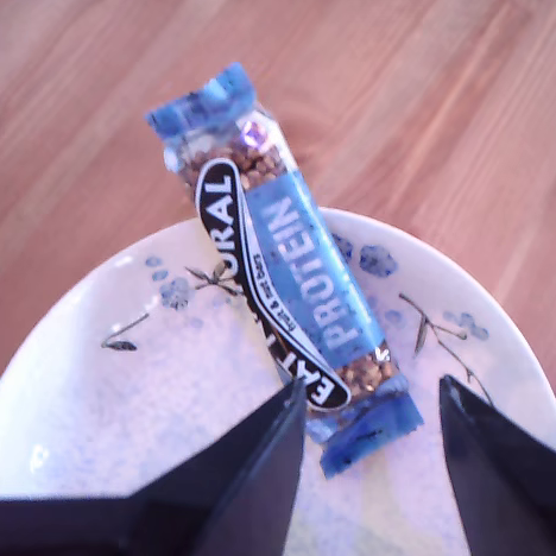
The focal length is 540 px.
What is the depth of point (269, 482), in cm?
9.8
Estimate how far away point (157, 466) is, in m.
0.197
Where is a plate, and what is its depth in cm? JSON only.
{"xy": [145, 365], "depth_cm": 20.4}
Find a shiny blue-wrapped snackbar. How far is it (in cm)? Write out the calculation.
Position in the image: (226, 149)
Edge pixels: (194, 92), (378, 448)
Size in pixels = sqrt((378 - 194)**2 + (448 - 92)**2) = 401 px
Real size ~ 13.6 cm
Depth = focal length * real size / size in pixels = 540 * 13.6 / 401 = 18.3 cm
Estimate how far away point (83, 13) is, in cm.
27.1
